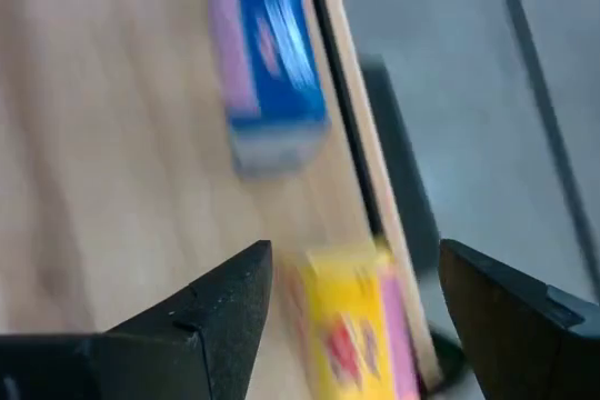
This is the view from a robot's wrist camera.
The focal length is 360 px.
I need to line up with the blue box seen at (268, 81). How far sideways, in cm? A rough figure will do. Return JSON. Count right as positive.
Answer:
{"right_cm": -4}
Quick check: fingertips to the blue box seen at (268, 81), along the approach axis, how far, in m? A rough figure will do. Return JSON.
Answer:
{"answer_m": 0.06}
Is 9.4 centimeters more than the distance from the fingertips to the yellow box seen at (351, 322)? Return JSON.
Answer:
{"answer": true}
